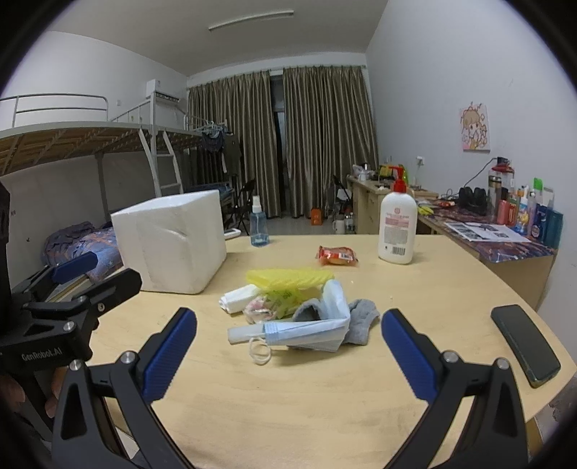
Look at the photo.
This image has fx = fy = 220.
Q: The point at (182, 105) is how far from the camera?
A: 3.17 metres
Q: Which one is less deep in the scene, the point at (433, 190) or the point at (368, 118)?
A: the point at (433, 190)
Q: Depth of the point at (368, 154) from the viewer?
A: 3.24 metres
Q: Which of the point at (333, 126) and the point at (149, 258) is the camera farther from?
A: the point at (333, 126)
Q: Checking: how far is the point at (317, 258) from my camera right now?
A: 0.44 metres
Q: How far apart, point to point, are the point at (317, 258) and the point at (149, 258)?
A: 0.32 metres
